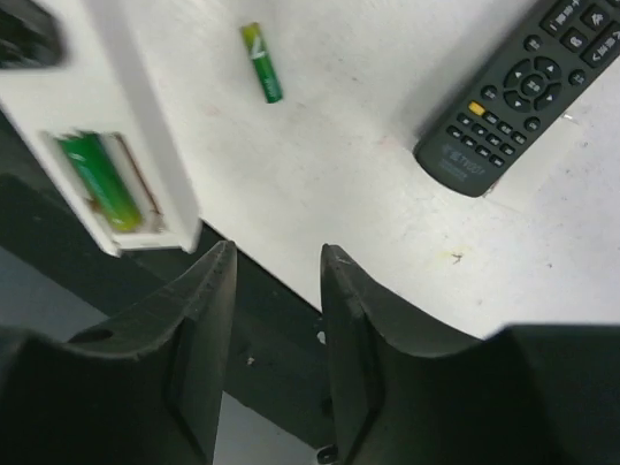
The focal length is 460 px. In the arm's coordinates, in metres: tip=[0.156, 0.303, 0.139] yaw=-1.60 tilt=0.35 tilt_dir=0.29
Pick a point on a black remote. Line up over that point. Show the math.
Black remote: at (598, 6)
Where the gripper would land: (305, 111)
Offset right in the picture ≈ 0.130 m
Offset up in the picture ≈ 0.064 m
Picture right, in the arm's axes = (cos(yaw), sin(yaw)) = (cos(-1.60), sin(-1.60)) = (-0.029, -1.000)
Picture up, in the arm's axes = (-sin(yaw), cos(yaw)) = (1.000, -0.029)
Move = offset right × picture right + offset up × picture up = 0.130 × (-0.029, -1.000) + 0.064 × (1.000, -0.029) = (0.060, -0.132) m
Target = tip + move = (0.156, 0.303) + (0.060, -0.132) = (0.216, 0.171) m
Distance to move = √(0.060² + (-0.132)²) = 0.145 m
Lined up to begin with (within 0.02 m)? 0.145 ≥ 0.02, so no
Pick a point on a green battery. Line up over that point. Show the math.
Green battery: at (253, 37)
Where the gripper would land: (305, 111)
Offset right in the picture ≈ -0.028 m
Offset up in the picture ≈ 0.042 m
Picture right, in the arm's axes = (cos(yaw), sin(yaw)) = (cos(-1.60), sin(-1.60)) = (-0.029, -1.000)
Picture up, in the arm's axes = (-sin(yaw), cos(yaw)) = (1.000, -0.029)
Move = offset right × picture right + offset up × picture up = -0.028 × (-0.029, -1.000) + 0.042 × (1.000, -0.029) = (0.043, 0.027) m
Target = tip + move = (0.156, 0.303) + (0.043, 0.027) = (0.199, 0.330) m
Distance to move = √(0.043² + 0.027²) = 0.051 m
Lined up to begin with (within 0.02 m)? 0.051 ≥ 0.02, so no
